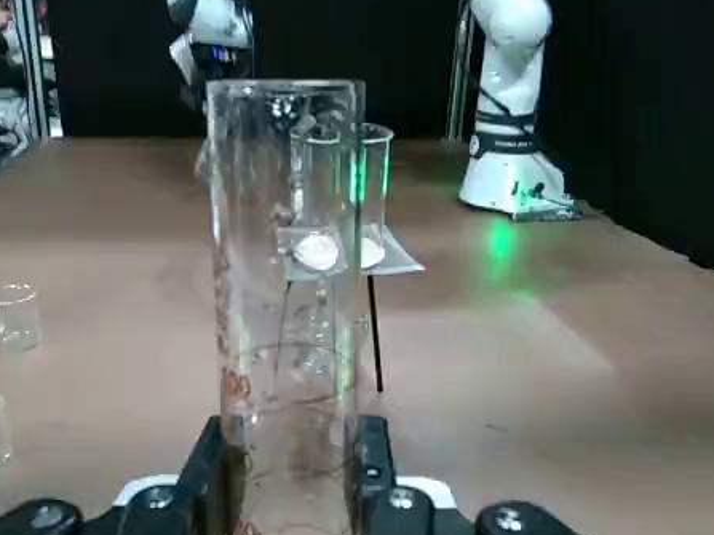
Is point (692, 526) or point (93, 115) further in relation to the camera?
point (93, 115)

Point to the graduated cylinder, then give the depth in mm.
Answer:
(285, 256), 116 mm

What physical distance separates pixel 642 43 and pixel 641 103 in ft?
0.33

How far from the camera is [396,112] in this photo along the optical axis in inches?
70.79

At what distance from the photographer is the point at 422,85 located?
1.78 m

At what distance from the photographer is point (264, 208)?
114 mm

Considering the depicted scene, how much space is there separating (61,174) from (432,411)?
1038mm

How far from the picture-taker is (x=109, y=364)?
0.63 m

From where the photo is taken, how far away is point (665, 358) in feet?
2.34

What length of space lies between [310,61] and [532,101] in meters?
0.77

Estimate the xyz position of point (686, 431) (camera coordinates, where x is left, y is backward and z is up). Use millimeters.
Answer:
(-303, -586, -152)

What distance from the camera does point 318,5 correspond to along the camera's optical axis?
1638 mm

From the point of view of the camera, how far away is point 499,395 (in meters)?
0.62

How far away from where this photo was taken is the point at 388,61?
1.73 meters

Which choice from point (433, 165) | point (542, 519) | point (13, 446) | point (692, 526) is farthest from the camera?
point (433, 165)

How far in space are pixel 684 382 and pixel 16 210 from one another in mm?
1048

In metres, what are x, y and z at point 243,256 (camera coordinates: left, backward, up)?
(0.022, -0.117, 0.002)

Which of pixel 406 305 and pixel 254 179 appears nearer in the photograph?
pixel 254 179
